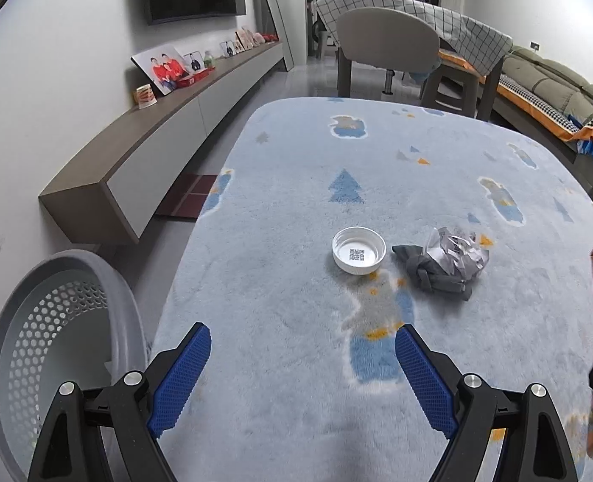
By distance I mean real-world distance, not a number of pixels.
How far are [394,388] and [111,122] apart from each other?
3.566 feet

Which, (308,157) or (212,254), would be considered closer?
(212,254)

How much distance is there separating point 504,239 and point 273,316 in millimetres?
237

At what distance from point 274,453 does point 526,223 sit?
0.34 m

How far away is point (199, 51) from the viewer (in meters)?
1.03

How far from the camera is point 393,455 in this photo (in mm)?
103

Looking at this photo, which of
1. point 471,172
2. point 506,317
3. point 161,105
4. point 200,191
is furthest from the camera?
point 200,191

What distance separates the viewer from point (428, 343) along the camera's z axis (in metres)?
0.15

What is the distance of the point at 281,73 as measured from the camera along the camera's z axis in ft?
8.07

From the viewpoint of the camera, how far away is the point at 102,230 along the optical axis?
533mm

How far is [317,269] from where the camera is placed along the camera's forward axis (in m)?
0.19

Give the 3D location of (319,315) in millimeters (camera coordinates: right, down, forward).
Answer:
(15, 49, 168)

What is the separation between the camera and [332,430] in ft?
0.39

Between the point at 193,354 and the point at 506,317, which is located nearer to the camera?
the point at 193,354

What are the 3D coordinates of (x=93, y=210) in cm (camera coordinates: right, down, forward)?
(-48.6, -8.1, 48.1)

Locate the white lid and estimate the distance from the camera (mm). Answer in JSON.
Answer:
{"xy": [359, 255], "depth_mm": 197}

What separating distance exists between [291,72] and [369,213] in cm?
291.8

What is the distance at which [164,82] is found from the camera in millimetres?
812
